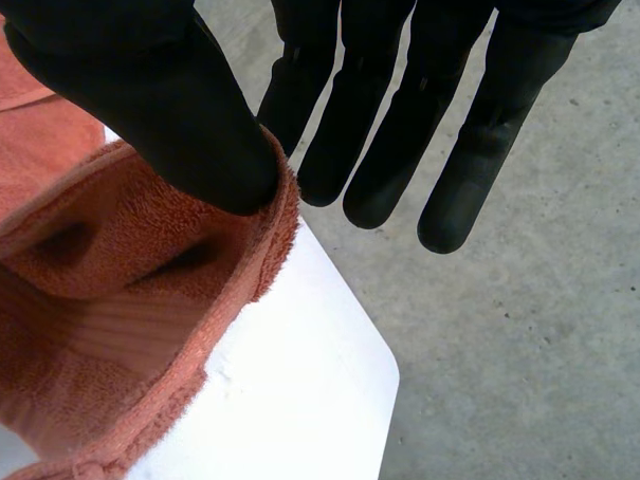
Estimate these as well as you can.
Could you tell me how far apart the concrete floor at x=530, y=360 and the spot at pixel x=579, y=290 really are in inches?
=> about 5.6 inches
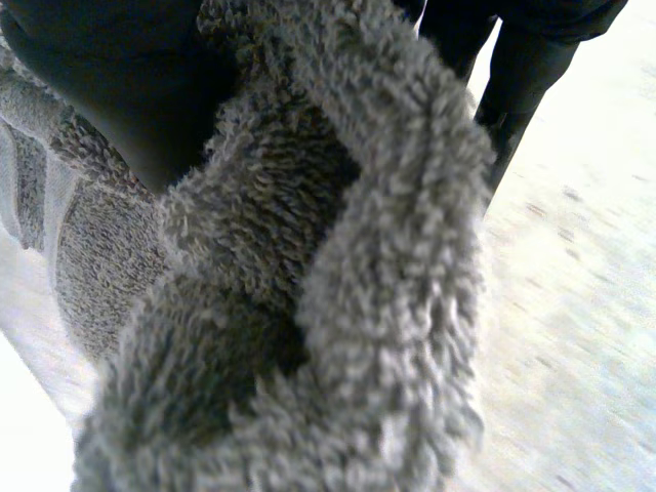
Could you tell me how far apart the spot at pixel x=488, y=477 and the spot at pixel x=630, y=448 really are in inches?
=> about 6.8 inches
